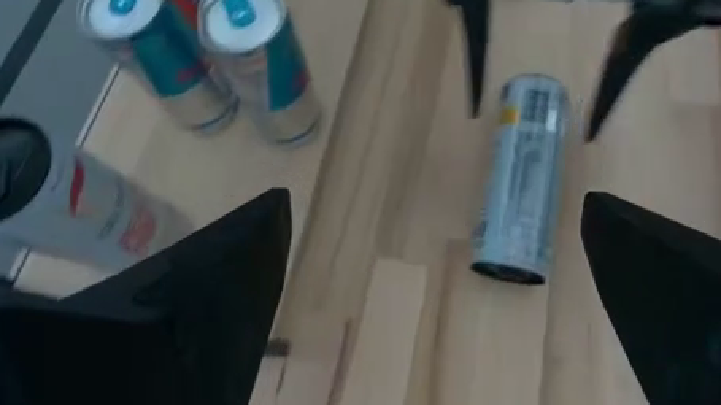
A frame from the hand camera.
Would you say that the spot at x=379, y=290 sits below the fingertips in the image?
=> yes
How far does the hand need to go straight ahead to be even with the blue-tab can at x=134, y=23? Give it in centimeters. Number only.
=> 19.9
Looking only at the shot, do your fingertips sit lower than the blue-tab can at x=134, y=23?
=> yes
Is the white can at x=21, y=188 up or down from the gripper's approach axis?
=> down
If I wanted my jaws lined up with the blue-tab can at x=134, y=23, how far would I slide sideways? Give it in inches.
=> 6.5 to the left
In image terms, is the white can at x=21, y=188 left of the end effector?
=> yes
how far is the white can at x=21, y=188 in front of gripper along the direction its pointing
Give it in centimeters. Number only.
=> 11.1
